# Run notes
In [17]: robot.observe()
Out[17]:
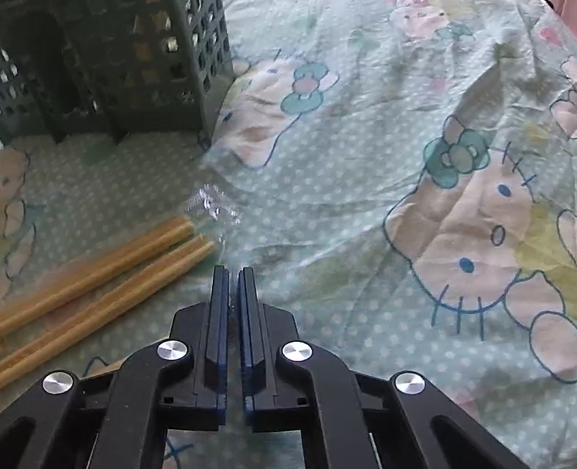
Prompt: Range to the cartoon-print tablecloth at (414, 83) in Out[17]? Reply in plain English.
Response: From the lens, the cartoon-print tablecloth at (414, 83) in Out[17] is about 7.7 inches away.

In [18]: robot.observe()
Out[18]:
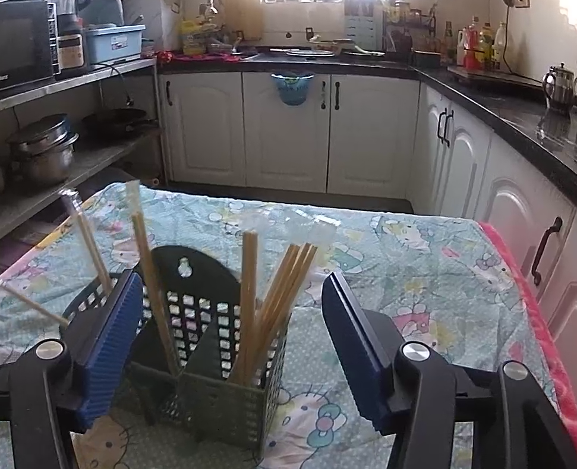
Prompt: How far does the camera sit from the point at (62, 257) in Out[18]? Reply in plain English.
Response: The distance from the camera to the point at (62, 257) in Out[18] comes out to 19.6 inches.

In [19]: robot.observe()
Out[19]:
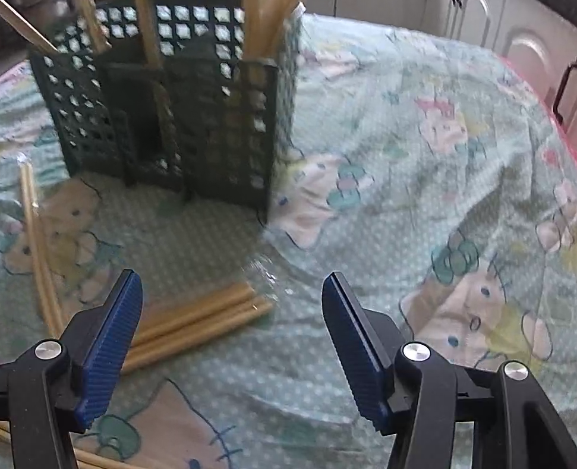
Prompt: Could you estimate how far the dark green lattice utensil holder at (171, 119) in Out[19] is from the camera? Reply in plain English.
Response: The dark green lattice utensil holder at (171, 119) in Out[19] lies at roughly 7.9 inches from the camera.

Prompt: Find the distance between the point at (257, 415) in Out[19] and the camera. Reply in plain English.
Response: In camera coordinates, the point at (257, 415) in Out[19] has a depth of 6.2 inches.

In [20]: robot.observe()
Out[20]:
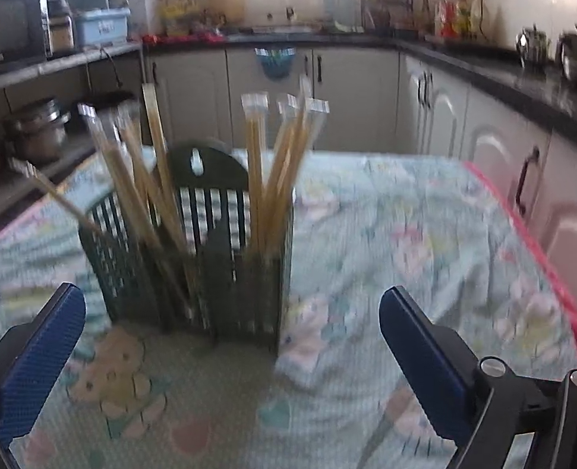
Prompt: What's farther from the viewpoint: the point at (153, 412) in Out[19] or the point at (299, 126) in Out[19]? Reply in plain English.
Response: Of the point at (153, 412) in Out[19] and the point at (299, 126) in Out[19], the one sitting further away is the point at (299, 126) in Out[19].

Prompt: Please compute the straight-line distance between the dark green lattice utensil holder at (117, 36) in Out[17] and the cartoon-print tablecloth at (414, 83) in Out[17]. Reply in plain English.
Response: Measured in 3D, the distance from the dark green lattice utensil holder at (117, 36) in Out[17] to the cartoon-print tablecloth at (414, 83) in Out[17] is 6.5 inches.

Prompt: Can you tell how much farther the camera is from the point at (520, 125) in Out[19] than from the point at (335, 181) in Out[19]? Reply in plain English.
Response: Depth-wise, the point at (520, 125) in Out[19] exceeds the point at (335, 181) in Out[19] by 3.0 inches.

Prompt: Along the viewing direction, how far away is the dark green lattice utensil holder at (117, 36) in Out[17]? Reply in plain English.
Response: The distance between the lens and the dark green lattice utensil holder at (117, 36) in Out[17] is 5.3 inches.

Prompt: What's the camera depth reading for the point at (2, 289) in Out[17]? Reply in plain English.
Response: The point at (2, 289) in Out[17] sits 5.4 inches from the camera.

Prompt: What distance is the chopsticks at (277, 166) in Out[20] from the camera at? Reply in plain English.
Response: Looking through the camera, the chopsticks at (277, 166) in Out[20] is about 11.7 inches away.

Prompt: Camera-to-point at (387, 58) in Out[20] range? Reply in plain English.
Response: The range from the camera to the point at (387, 58) in Out[20] is 58.7 inches.

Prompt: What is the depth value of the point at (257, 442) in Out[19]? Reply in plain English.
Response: The estimated depth of the point at (257, 442) in Out[19] from the camera is 5.8 inches.

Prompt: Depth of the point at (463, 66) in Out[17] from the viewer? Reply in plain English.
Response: From the lens, the point at (463, 66) in Out[17] is about 8.0 inches away.

